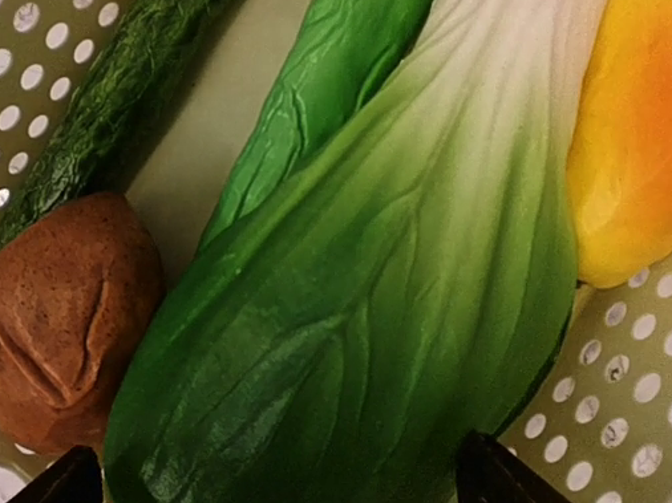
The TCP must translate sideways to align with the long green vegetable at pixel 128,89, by 4.4 centimeters to the left.
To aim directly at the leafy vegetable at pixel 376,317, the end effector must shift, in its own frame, up.
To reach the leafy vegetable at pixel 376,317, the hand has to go right.
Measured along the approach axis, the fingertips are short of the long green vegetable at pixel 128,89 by 7.4 centimeters.
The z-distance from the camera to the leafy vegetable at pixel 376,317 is 8.4 centimeters.
